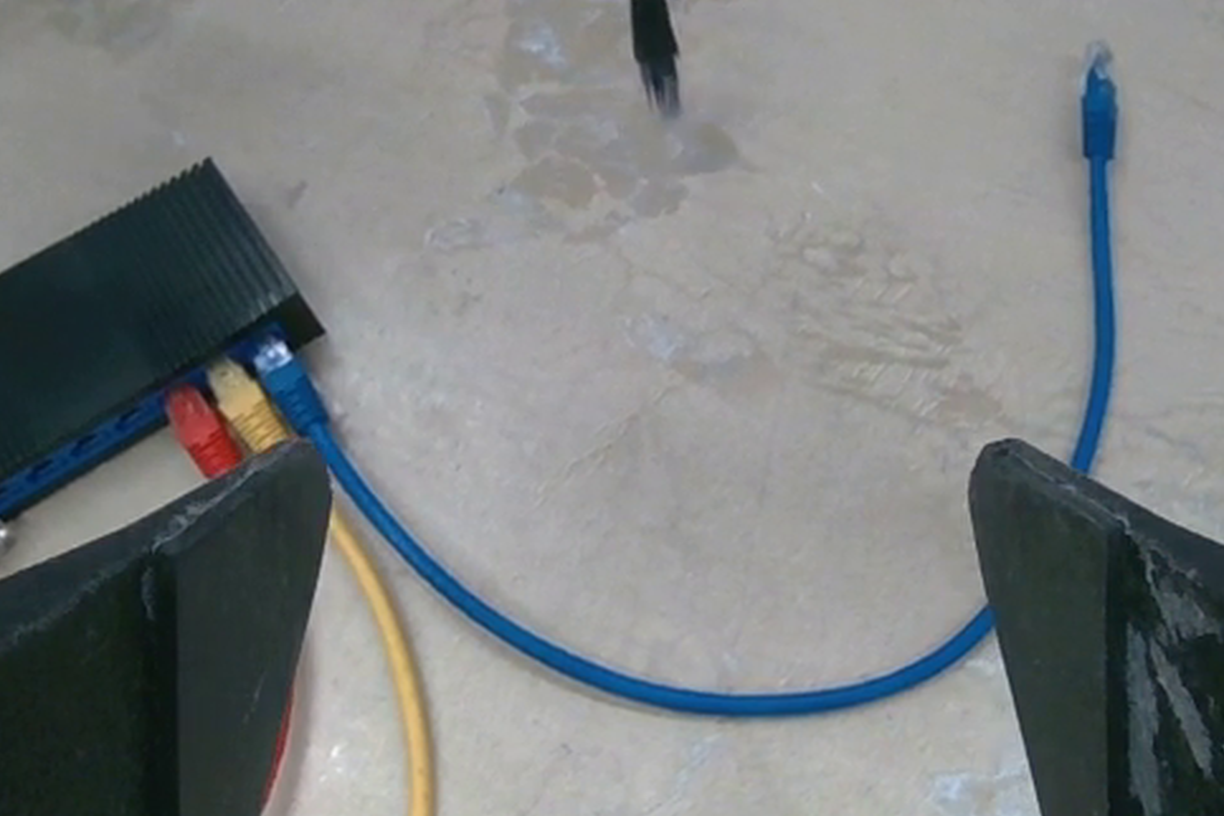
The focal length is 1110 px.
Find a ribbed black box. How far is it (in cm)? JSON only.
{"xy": [3, 394], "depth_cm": 32.9}
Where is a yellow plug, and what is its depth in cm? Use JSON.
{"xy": [242, 401], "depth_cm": 33.8}
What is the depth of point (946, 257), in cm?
38.1
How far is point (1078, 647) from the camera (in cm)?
11.3
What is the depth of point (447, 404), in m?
0.356
